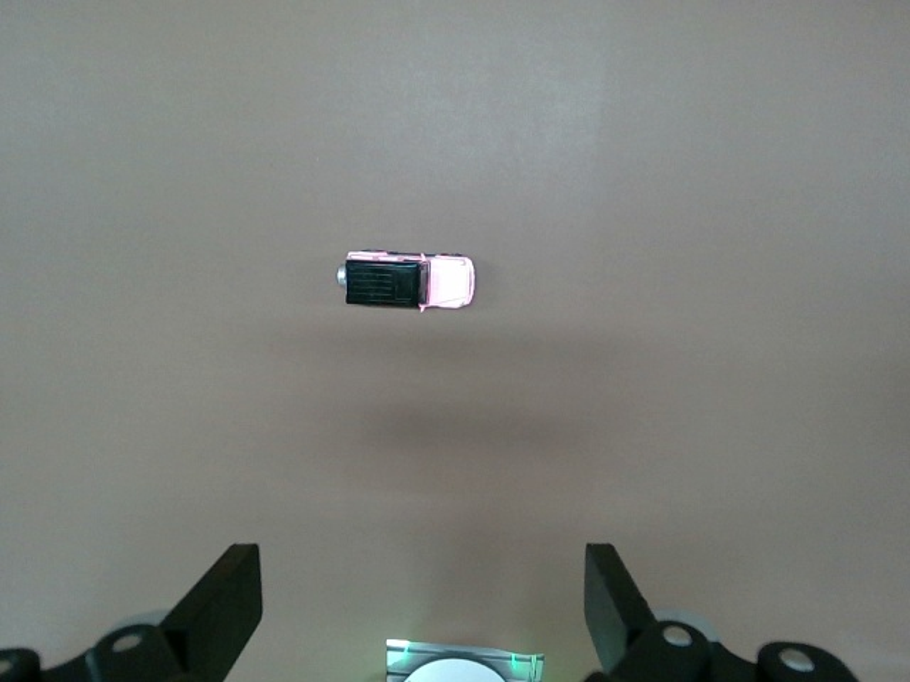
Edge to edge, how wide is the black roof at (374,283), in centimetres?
Just about 3.9 cm.
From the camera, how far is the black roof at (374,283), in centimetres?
Roughly 52.2 cm from the viewpoint.
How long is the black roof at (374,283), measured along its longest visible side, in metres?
About 0.068 m, I think.
